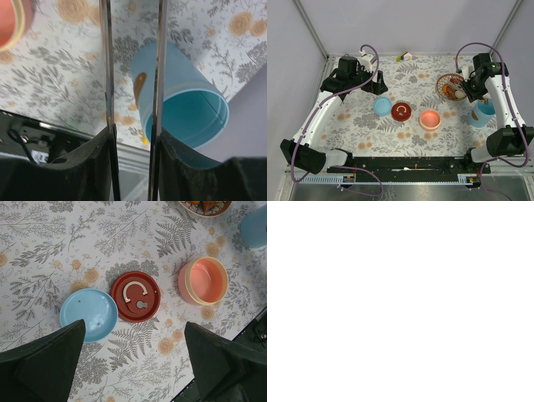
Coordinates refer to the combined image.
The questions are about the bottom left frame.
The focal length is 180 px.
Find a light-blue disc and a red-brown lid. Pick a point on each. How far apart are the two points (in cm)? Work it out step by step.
Light-blue disc: pixel (89, 314), depth ≈ 37.3 cm
Red-brown lid: pixel (135, 296), depth ≈ 40.0 cm
Offset across the image ≈ 10.2 cm
Depth offset = 40.0 − 37.3 = 2.7 cm
Distance = √(offset across the image² + depth offset²) = √(10.2² + 2.7²) = 10.6 cm
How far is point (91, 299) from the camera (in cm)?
36.5
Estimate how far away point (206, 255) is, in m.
0.485
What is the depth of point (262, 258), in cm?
54.6
